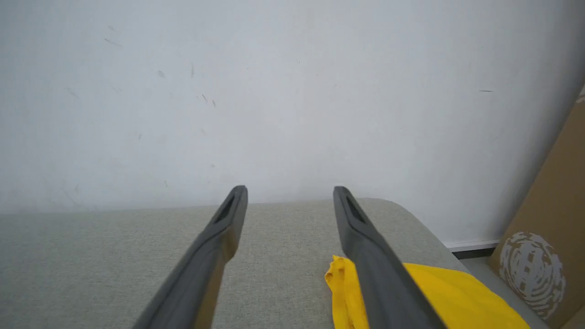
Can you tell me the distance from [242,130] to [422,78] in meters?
0.426

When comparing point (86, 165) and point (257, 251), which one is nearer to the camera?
point (257, 251)

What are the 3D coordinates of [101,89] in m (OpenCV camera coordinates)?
(-0.406, -0.158, 0.471)

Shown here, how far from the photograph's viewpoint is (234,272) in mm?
306

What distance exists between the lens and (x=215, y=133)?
0.531 m

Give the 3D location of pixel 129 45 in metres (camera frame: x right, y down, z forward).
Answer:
(-0.321, -0.235, 0.437)

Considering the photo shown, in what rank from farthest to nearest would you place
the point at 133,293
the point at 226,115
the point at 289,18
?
the point at 226,115, the point at 289,18, the point at 133,293

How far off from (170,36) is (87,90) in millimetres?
223

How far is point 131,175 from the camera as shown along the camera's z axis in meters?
0.566

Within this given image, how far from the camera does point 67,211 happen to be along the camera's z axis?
0.601 meters

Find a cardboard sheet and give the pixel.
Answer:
(557, 206)

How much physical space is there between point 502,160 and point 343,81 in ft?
1.756

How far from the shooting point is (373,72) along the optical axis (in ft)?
1.610

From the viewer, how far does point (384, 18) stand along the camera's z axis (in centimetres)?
44.6

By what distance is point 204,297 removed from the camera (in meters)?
0.062

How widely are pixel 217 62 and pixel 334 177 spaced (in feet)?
1.290

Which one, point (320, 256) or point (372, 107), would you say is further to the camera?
point (372, 107)

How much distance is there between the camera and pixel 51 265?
1.025ft
